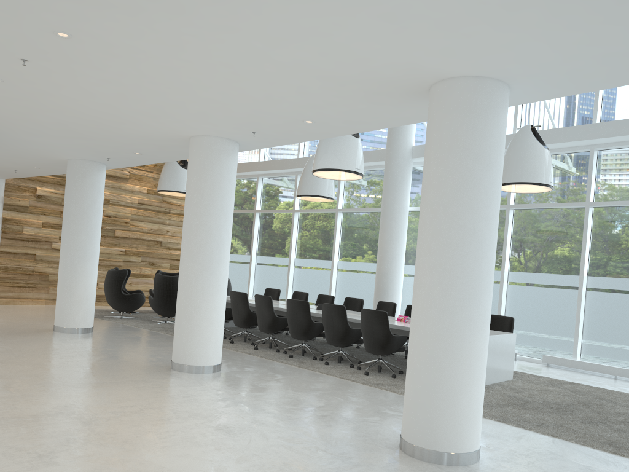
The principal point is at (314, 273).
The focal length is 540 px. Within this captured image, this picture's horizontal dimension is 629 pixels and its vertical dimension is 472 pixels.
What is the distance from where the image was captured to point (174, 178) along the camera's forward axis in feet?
43.2

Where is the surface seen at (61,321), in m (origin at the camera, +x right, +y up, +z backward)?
(-4.50, -0.85, -9.68)

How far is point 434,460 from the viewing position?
14.3ft

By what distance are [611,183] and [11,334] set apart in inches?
433

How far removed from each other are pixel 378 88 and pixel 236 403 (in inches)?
135

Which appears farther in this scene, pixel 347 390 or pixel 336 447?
pixel 347 390

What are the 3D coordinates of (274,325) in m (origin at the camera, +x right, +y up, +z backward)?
(-0.69, -0.89, -9.42)

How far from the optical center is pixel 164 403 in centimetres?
549

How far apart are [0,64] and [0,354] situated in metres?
3.99

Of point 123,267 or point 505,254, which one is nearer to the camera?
point 505,254

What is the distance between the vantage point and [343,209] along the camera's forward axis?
1457cm

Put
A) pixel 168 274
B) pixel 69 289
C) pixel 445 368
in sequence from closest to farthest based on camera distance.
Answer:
pixel 445 368, pixel 69 289, pixel 168 274

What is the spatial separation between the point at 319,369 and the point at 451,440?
3.91 m

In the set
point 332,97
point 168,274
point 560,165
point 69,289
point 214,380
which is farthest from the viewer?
point 168,274

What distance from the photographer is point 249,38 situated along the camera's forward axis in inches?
156

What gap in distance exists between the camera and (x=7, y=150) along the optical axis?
9392 mm

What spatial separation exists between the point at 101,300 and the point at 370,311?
10.0 metres

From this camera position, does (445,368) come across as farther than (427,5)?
Yes

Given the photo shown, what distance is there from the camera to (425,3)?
326 centimetres

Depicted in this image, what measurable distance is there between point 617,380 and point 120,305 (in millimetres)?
10195

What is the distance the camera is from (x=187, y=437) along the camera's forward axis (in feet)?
14.7

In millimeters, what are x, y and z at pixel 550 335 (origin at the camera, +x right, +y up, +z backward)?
(4711, -1226, -10865)

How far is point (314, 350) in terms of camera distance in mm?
9238
